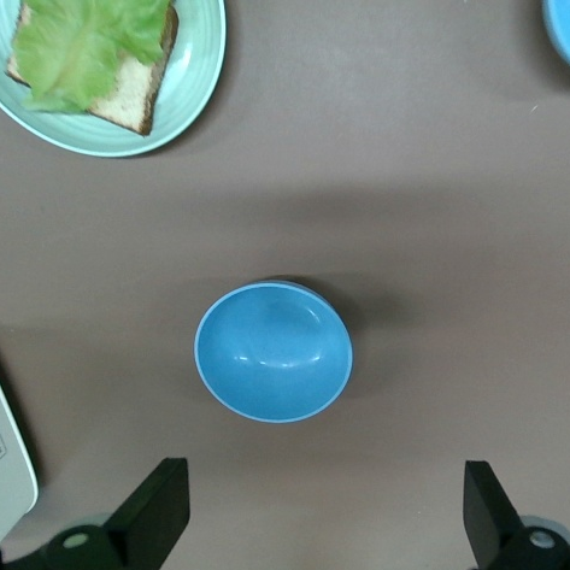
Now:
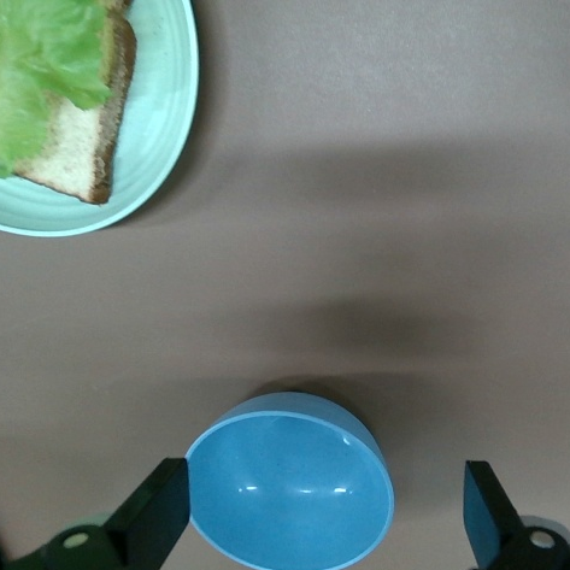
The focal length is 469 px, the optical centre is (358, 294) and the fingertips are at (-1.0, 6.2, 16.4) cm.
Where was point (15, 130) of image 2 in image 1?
[92, 77]
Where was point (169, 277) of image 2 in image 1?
[188, 196]
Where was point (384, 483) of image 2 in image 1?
[346, 351]
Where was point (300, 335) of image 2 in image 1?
[286, 242]
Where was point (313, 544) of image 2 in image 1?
[291, 399]
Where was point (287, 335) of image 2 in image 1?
[277, 242]
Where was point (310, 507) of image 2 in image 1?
[288, 374]
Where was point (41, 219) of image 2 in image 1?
[97, 145]
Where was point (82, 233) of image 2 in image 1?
[127, 155]
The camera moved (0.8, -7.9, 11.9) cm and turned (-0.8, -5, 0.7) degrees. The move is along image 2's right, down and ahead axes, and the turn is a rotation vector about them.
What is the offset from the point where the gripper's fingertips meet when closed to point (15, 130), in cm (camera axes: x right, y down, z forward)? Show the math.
In image 1: (92, 77)
Lens distortion: small
Corrected for the turn = (92, 77) rotated by (0.8, 5, -0.7) degrees = (140, 82)
Parallax in x = 140 - 15 = 125 px
Pixels from centre = 140 - 358 = -218 px
Depth = (focal length · move right - pixels from centre · move ahead) / parallax = (469 · 0.8 - (-218) · 11.9) / 125 = (375.2 - (-2594.2)) / 125 = 2969.4 / 125 = 23.8 cm
Right of the camera ≈ -17.7 cm
Down from the camera ≈ -8.4 cm
From the fingertips = (right, down, depth) - fingertips = (-17.7, -8.4, 23.8) - (-1.0, 6.2, 16.4) = (-16.7, -14.6, 7.4) cm
Between the fingers? no
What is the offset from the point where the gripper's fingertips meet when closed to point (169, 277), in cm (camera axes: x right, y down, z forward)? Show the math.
In image 1: (188, 196)
Lens distortion: small
Corrected for the turn = (188, 196) rotated by (0.8, 5, -0.7) degrees = (231, 194)
Parallax in y = 194 - 277 = -83 px
Pixels from centre = 194 - 294 = -100 px
Depth = (focal length · move down - pixels from centre · move ahead) / parallax = (469 · (-7.9) - (-100) · 11.9) / (-83) = (-3705.1 - (-1190)) / (-83) = -2515.1 / (-83) = 30.3 cm
Right of the camera = (x - centre x) · depth / focal length = (169 - 358) · 30.3 / 469 = -12.2 cm
Down from the camera = (y - centre y) · depth / focal length = (277 - 294) · 30.3 / 469 = -1.1 cm
From the fingertips = (right, down, depth) - fingertips = (-12.2, -1.1, 30.3) - (-1.0, 6.2, 16.4) = (-11.2, -7.3, 13.9) cm
Between the fingers? no
